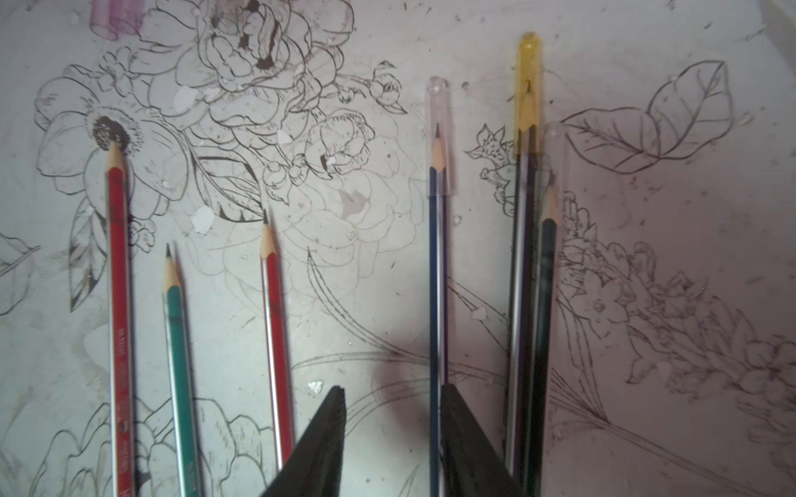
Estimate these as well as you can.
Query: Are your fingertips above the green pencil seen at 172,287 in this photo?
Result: no
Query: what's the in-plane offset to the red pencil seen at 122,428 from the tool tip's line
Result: left 11.9 centimetres and down 3.5 centimetres
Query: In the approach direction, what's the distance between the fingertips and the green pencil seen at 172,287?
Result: 4.0 centimetres
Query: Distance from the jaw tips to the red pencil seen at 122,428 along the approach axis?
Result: 1.3 centimetres
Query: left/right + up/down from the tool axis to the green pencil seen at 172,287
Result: left 9.8 centimetres and up 1.6 centimetres
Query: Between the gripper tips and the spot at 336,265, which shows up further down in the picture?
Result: the gripper tips
